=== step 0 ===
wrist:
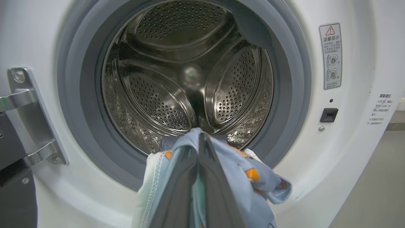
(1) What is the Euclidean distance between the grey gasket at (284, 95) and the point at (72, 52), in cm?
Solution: 25.3
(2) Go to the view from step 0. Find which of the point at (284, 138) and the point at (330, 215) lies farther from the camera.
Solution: point at (330, 215)
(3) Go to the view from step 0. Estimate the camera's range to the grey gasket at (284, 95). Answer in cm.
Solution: 20.2
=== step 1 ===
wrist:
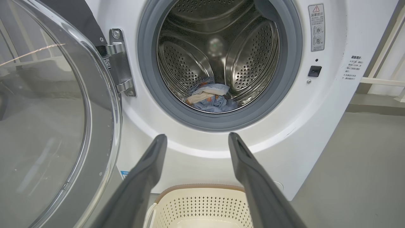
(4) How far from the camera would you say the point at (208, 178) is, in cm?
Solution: 46.2
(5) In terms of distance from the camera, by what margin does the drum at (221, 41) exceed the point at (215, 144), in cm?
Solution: 18.6
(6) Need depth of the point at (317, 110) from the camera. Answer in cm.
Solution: 32.2
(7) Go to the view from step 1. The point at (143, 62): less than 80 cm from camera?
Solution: yes
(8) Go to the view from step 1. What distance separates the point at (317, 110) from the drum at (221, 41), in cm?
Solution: 42.0
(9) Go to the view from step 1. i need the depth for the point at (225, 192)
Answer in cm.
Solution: 42.9
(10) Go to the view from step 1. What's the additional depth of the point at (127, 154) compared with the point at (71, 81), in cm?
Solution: 22.9
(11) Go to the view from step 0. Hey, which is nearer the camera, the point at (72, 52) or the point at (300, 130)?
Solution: point at (72, 52)
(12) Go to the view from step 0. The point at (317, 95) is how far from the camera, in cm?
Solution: 19.4
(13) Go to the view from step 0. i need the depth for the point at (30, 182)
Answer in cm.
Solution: 17.6
